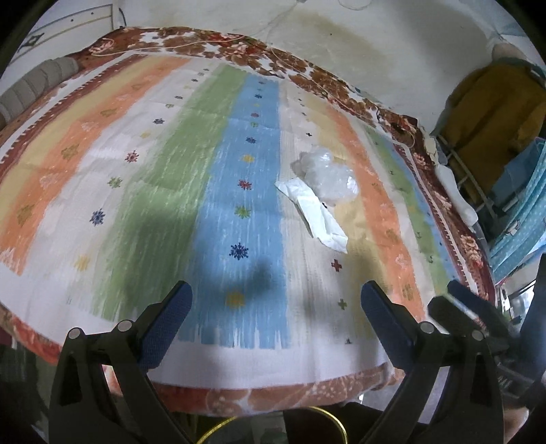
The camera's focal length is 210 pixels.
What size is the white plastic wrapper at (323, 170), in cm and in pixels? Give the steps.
Real size ≈ 11.1 cm
Edges: (308, 152), (349, 200)
Apparent size = √((349 − 308)² + (200 − 152)²) = 63 px
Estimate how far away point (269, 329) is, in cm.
20.8
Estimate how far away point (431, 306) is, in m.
0.11
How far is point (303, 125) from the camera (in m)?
0.51
